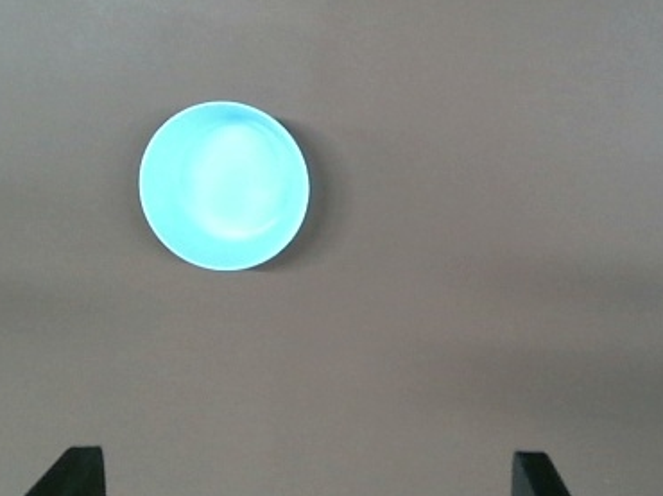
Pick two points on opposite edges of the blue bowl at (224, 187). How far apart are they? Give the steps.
Physical span: about 12.2 cm
Opposite edges: (163, 124), (286, 247)
Apparent span = sqrt((286 - 163)^2 + (247 - 124)^2) = 174 px
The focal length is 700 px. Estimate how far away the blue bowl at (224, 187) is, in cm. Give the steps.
Distance from the camera = focal length * physical span / apparent span = 700 * 12.2 / 174 = 49.1 cm
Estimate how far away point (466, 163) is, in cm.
52.3
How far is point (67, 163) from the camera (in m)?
0.530
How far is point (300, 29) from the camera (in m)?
0.510
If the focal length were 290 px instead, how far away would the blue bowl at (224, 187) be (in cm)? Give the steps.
Distance from the camera = focal length * physical span / apparent span = 290 * 12.2 / 174 = 20.3 cm
